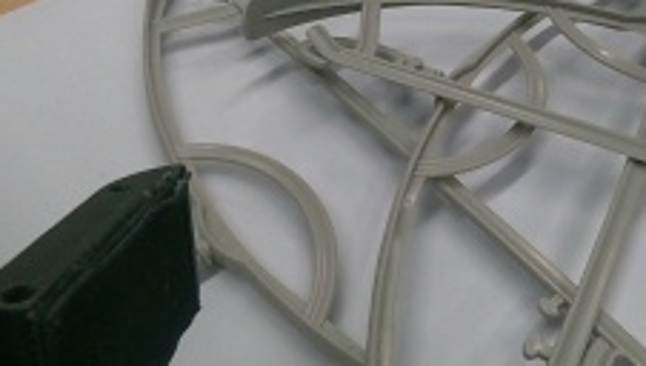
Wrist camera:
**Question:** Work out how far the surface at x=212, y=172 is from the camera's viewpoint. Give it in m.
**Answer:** The camera is 0.312 m from the surface at x=212, y=172.

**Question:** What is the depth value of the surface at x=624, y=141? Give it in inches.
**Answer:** It's roughly 11.2 in from the lens.

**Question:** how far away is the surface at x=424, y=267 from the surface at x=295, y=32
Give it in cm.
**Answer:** About 18.0 cm, straight-line.

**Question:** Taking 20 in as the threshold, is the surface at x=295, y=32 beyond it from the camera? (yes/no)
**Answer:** no

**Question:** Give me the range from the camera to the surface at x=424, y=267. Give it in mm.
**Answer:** Somewhere near 269 mm.

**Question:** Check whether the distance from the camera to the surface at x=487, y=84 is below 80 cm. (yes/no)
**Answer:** yes

